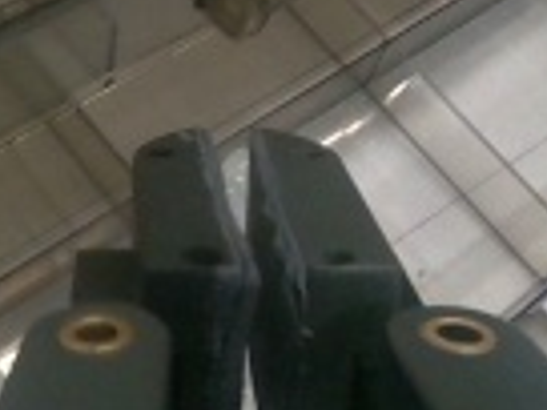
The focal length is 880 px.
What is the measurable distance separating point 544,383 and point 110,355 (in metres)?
0.037

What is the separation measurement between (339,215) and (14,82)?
0.068 m

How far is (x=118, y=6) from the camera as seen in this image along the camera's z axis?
0.477 feet

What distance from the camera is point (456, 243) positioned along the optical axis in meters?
0.210

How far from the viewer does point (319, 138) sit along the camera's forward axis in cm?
21.5

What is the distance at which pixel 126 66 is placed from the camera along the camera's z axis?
16.1 cm

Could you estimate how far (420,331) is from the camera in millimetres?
82

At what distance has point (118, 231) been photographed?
0.190m

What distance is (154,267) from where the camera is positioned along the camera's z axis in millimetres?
87

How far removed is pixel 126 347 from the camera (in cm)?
7.7

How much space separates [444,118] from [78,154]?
93 mm

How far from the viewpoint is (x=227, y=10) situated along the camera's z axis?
15.9 cm

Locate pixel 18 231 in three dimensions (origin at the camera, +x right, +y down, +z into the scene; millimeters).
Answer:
(-54, 5, 180)

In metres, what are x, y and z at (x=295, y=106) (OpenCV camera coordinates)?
(0.005, -0.023, 0.215)

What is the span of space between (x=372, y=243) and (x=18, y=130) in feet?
0.266

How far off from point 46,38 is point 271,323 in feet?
0.225

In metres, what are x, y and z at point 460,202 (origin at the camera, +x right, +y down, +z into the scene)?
(0.044, 0.000, 0.216)
